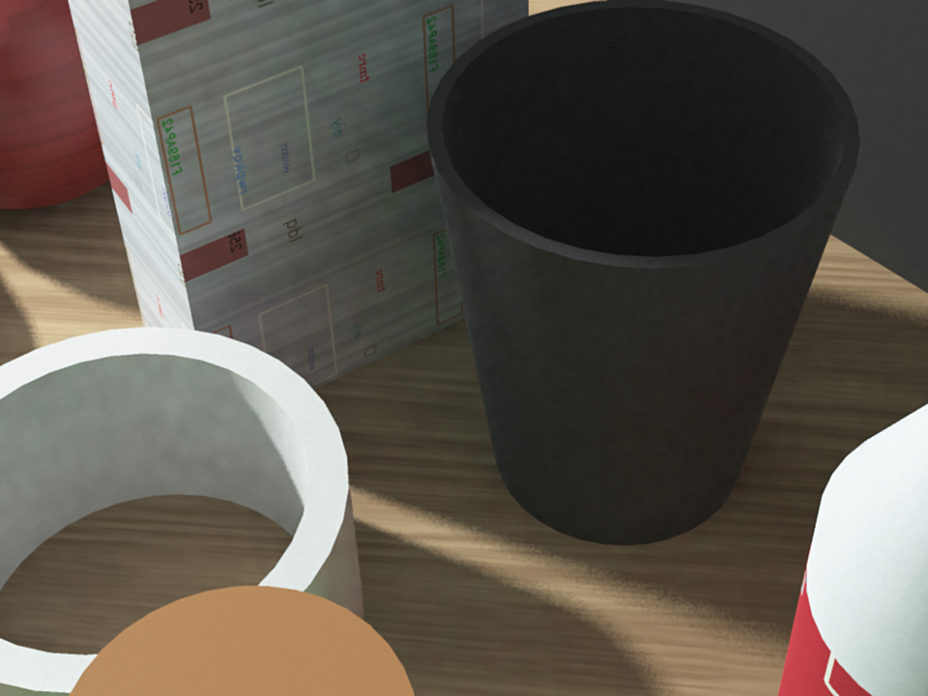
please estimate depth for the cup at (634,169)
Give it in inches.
14.5 inches
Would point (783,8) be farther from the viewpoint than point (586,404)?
Yes
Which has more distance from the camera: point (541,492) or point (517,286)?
Point (541,492)
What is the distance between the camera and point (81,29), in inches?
13.4 inches
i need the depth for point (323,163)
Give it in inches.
14.0 inches
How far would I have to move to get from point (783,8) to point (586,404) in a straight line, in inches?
5.5 inches
